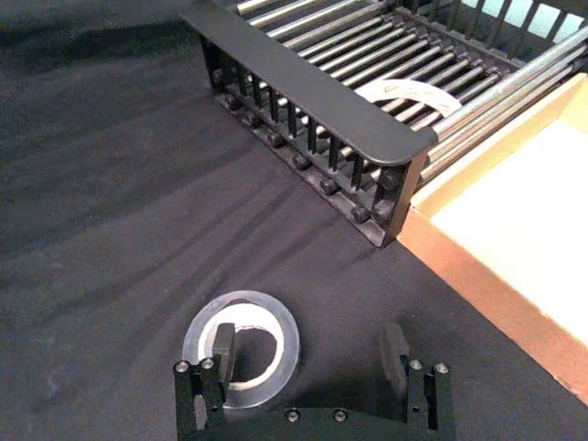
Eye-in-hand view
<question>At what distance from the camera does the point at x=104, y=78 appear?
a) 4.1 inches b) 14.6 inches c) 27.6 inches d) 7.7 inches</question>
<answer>b</answer>
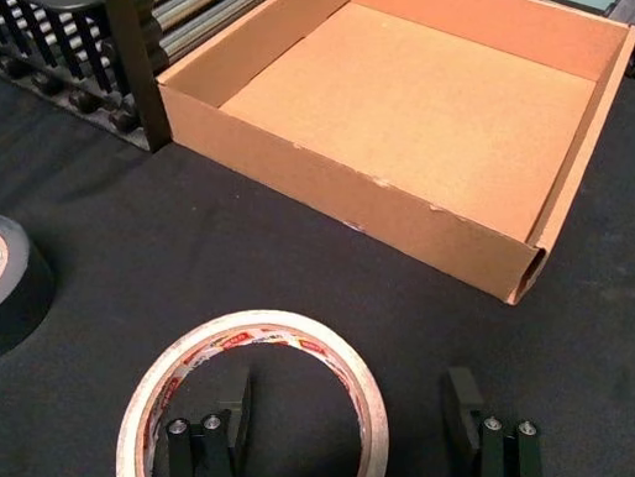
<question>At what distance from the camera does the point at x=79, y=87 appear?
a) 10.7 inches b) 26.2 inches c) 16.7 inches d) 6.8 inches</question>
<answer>a</answer>
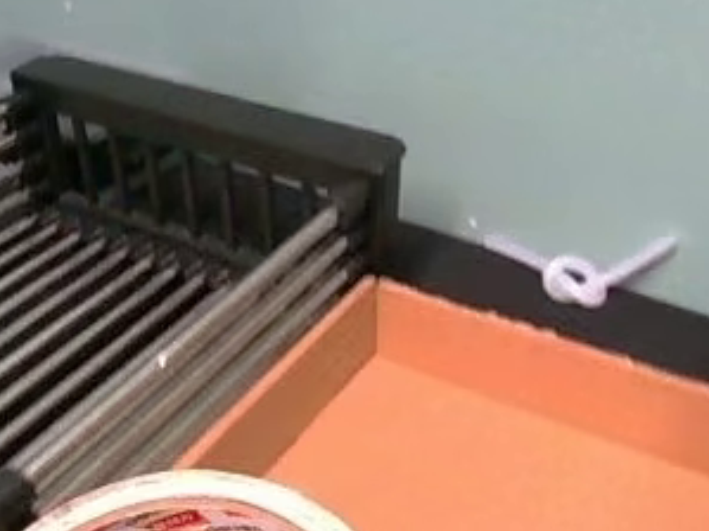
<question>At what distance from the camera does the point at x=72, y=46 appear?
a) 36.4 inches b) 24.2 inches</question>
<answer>b</answer>
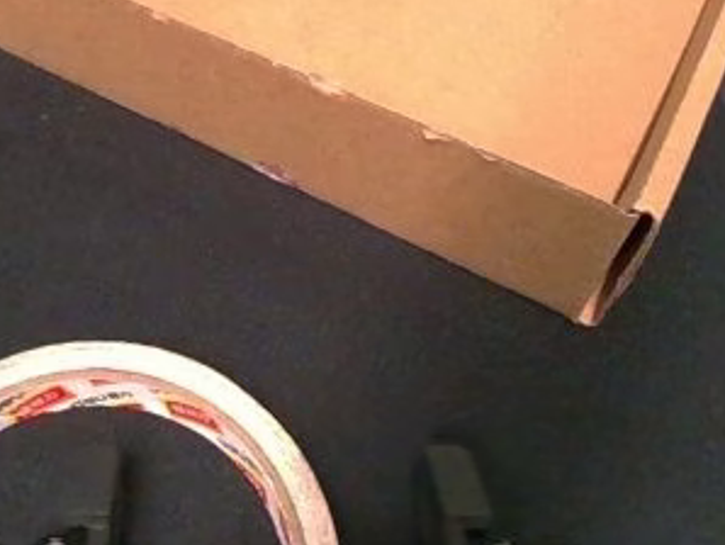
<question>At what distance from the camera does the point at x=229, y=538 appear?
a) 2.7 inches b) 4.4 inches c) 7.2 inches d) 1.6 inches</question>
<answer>c</answer>
